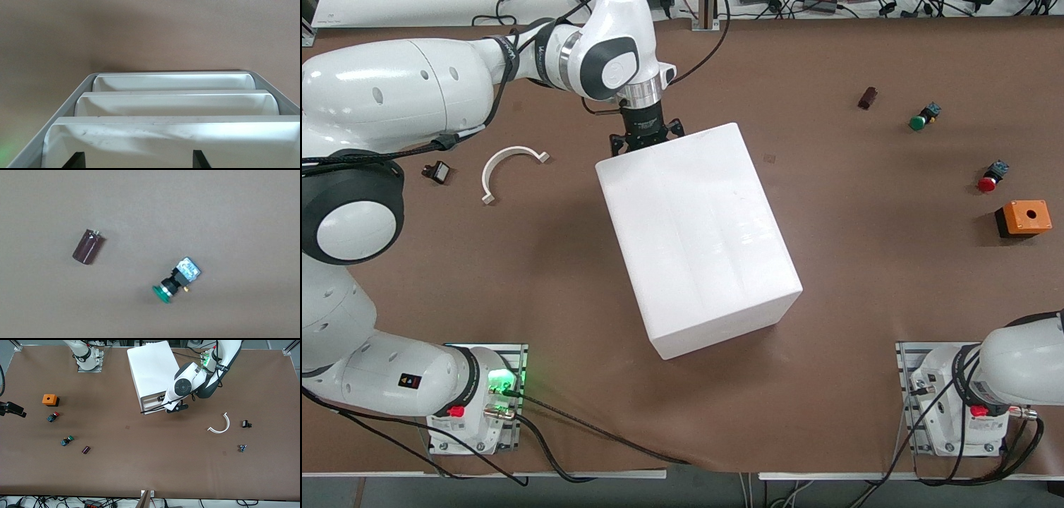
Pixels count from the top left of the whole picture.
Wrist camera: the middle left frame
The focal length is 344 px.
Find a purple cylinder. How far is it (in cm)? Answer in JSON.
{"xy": [89, 246], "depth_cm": 54.1}
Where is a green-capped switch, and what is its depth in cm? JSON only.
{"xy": [174, 282], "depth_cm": 54.9}
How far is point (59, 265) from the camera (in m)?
0.57
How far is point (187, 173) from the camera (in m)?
0.55
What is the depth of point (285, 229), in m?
0.56
